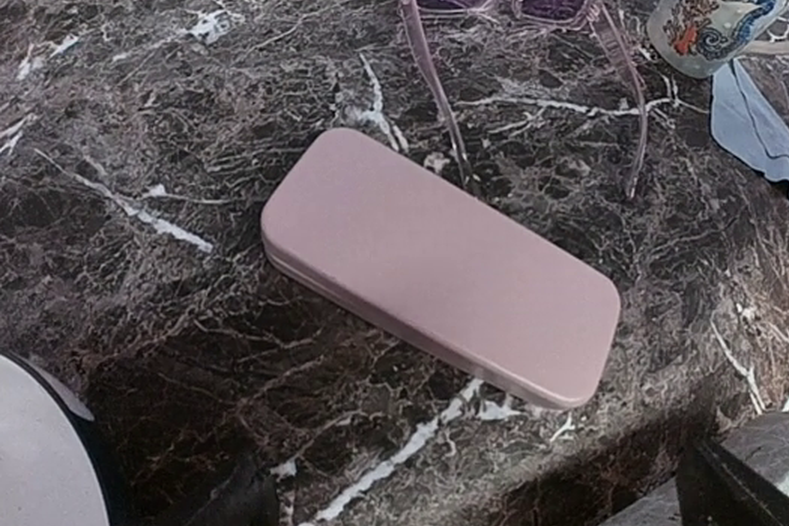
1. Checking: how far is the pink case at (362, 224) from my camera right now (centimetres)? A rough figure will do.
Roughly 21 centimetres
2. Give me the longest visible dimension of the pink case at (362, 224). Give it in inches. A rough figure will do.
Roughly 6 inches
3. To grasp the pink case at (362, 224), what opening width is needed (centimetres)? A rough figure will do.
Roughly 7 centimetres
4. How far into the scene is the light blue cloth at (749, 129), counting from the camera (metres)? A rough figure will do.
Roughly 0.40 metres
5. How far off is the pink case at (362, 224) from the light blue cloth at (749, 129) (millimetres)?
Roughly 350 millimetres
